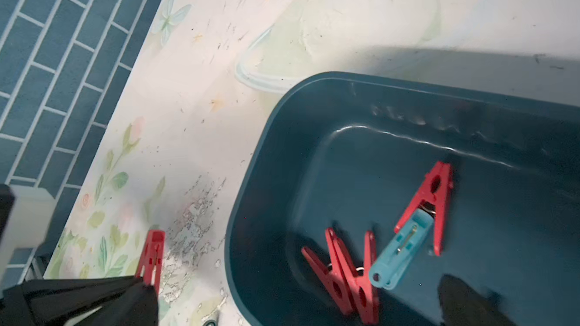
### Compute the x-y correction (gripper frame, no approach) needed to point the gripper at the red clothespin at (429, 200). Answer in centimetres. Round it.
Right 9 centimetres, then down 4 centimetres

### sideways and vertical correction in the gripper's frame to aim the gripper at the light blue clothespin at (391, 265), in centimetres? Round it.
Right 7 centimetres, then down 7 centimetres

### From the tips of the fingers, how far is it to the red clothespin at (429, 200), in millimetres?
Around 140 millimetres

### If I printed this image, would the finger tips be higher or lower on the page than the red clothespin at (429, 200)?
Lower

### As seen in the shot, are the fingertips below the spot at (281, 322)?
No

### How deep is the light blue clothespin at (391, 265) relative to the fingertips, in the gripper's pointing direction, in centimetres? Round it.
Around 7 centimetres

